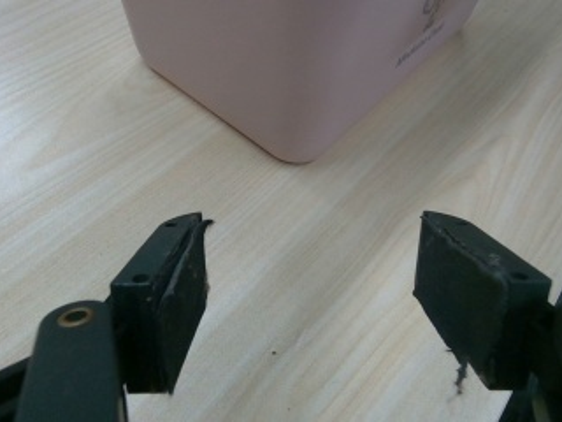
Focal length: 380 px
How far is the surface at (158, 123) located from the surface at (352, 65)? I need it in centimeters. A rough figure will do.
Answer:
12 centimeters
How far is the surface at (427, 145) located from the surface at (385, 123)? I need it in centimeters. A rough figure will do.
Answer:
3 centimeters
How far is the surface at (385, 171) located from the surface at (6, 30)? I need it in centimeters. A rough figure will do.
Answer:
27 centimeters
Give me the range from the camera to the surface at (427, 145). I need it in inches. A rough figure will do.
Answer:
9 inches
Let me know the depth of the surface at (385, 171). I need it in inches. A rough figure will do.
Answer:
8 inches
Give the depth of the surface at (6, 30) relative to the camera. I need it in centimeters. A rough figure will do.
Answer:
26 centimeters
